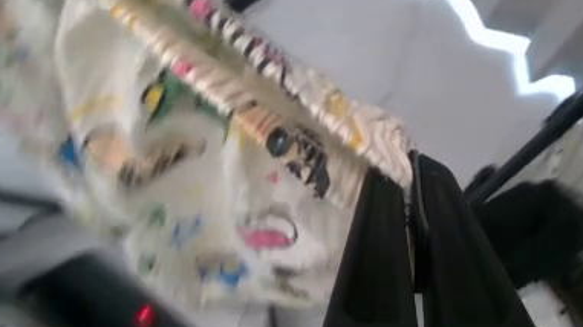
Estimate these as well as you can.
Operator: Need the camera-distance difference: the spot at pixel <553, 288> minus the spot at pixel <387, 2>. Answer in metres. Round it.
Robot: -0.8 metres
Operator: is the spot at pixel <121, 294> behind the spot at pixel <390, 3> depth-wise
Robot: No
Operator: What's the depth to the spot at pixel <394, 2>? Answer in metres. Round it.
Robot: 1.3 metres
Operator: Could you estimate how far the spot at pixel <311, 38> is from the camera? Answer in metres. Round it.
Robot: 1.2 metres
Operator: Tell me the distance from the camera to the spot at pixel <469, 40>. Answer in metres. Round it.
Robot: 1.3 metres
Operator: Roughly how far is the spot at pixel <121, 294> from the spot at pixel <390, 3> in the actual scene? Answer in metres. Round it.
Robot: 1.0 metres
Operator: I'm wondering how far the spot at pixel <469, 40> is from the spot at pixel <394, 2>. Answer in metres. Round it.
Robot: 0.2 metres
